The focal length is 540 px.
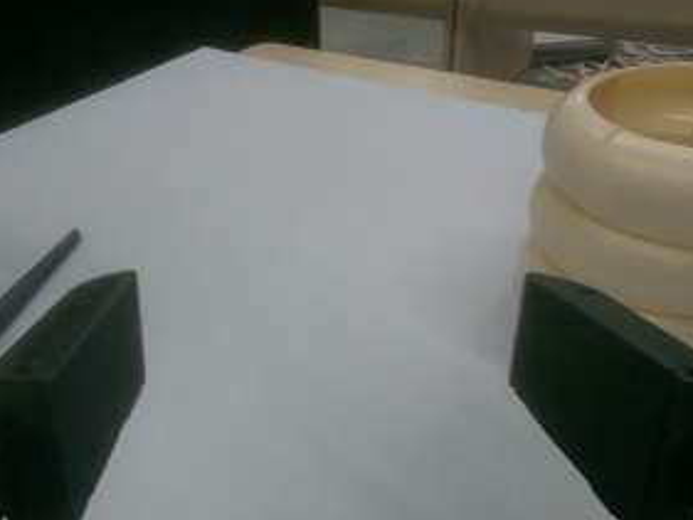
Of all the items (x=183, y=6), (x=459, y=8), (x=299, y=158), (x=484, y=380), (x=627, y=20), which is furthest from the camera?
(x=459, y=8)

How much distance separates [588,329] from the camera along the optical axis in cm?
8.6

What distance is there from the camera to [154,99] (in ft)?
1.669

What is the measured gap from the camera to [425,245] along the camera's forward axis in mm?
316

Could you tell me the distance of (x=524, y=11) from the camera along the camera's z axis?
5.093 feet

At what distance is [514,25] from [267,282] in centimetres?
155.4

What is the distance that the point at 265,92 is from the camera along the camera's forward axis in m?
0.507

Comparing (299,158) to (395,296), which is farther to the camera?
(299,158)

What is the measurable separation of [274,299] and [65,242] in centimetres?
14.8

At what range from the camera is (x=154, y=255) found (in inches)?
12.60

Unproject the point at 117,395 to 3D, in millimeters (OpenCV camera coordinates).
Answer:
(-37, 22, 81)

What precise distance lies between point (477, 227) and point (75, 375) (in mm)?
284

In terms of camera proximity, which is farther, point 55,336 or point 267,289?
point 267,289

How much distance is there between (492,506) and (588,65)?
226.7cm

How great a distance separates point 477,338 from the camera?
259mm

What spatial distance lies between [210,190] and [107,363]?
31.1cm

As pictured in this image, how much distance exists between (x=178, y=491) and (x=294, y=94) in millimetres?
386

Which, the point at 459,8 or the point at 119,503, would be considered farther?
the point at 459,8

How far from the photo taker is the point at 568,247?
229 millimetres

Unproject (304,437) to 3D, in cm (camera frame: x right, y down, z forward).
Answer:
(-1.8, 7.4, 22.0)

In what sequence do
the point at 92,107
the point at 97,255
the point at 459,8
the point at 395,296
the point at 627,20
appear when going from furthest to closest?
the point at 459,8 → the point at 627,20 → the point at 92,107 → the point at 97,255 → the point at 395,296

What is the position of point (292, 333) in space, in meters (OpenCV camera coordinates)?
(-0.028, 0.037, 0.265)

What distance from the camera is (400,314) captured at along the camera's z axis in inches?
10.77
